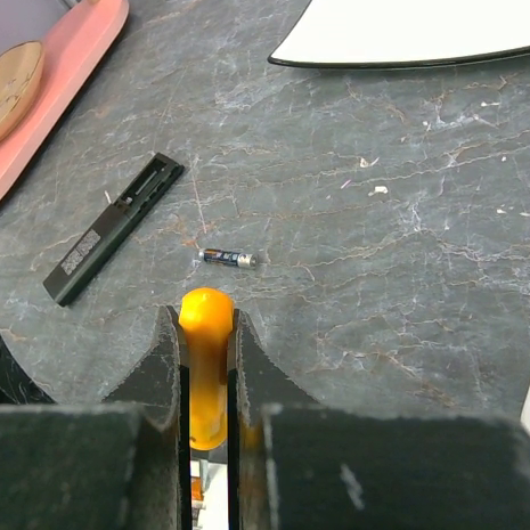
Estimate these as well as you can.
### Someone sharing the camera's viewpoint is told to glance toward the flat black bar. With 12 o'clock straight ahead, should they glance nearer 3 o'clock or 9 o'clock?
9 o'clock

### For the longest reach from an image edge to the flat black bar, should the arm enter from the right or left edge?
Right

